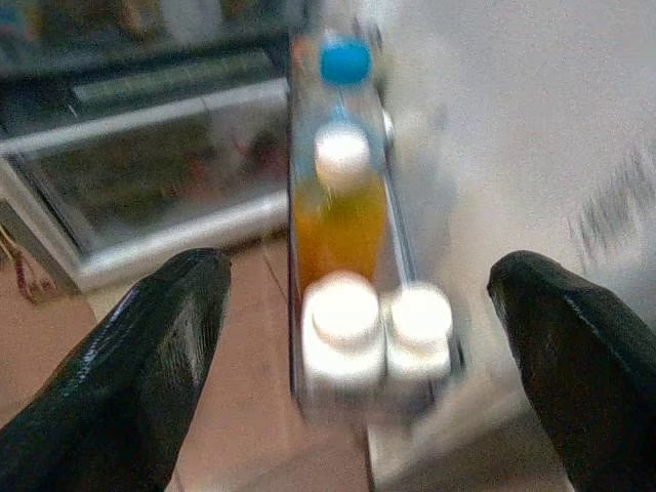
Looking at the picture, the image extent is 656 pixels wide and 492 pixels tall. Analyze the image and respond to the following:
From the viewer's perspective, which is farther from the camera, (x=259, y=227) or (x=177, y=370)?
(x=259, y=227)

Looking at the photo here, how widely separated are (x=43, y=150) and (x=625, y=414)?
24.91 inches

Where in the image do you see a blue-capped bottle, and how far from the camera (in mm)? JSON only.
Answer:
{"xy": [345, 64], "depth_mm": 232}

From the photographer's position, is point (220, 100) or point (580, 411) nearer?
point (580, 411)

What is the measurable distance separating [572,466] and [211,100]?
0.603 m

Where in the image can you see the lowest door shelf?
[402, 241]

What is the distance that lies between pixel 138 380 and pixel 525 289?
0.073 m

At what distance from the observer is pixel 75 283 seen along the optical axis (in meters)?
0.727

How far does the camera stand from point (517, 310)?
8.8 cm

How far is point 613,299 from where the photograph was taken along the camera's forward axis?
0.071m

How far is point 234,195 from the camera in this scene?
0.803m

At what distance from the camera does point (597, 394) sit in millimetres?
67

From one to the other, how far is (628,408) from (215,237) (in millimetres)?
798

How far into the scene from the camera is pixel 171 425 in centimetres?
7.0

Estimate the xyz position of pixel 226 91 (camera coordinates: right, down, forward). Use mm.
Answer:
(-144, -211, 595)

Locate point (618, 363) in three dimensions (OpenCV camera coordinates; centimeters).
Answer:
(4.3, 1.8, 6.2)

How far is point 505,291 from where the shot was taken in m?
0.092

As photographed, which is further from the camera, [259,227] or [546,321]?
[259,227]

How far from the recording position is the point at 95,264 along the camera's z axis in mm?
727
